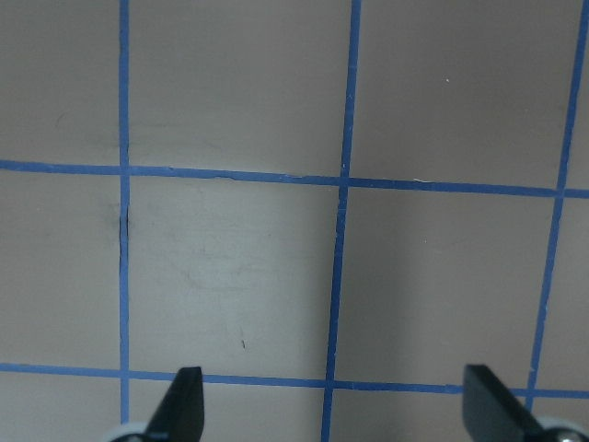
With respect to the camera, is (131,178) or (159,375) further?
(159,375)

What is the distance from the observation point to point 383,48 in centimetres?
44.9

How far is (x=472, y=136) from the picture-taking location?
463 millimetres

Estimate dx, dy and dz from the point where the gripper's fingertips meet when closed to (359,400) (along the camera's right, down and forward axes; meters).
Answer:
(0.060, 0.155, 0.345)

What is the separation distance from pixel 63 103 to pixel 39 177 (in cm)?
8.5

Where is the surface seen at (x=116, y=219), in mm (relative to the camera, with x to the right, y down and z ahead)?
(-202, -1, 473)

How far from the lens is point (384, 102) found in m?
0.457

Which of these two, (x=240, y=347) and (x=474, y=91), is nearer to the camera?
(x=474, y=91)

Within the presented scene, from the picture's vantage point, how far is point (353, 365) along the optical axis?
0.499m

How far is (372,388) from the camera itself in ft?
1.653

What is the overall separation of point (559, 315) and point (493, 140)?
219mm

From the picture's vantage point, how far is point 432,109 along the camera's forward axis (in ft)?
1.504

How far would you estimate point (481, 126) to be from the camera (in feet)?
1.514

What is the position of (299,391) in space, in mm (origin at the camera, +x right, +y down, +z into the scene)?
(1, 203, 504)

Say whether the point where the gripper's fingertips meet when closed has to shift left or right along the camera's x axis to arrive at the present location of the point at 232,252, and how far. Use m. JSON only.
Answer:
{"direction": "left", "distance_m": 0.086}

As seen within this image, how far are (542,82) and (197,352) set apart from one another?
486 millimetres

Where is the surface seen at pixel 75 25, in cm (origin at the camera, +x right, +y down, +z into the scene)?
(-23.4, -20.4, 44.3)

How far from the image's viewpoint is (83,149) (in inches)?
18.17

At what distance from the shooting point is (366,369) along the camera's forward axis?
50.0cm

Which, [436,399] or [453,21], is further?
[436,399]

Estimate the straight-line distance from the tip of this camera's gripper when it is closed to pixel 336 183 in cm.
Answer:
32.5

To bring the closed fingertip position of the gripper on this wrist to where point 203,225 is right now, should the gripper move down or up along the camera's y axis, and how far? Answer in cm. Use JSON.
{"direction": "up", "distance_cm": 5.3}

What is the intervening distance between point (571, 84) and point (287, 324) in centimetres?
40.7

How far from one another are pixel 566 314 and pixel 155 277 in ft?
1.561

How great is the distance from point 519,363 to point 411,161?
0.272 meters
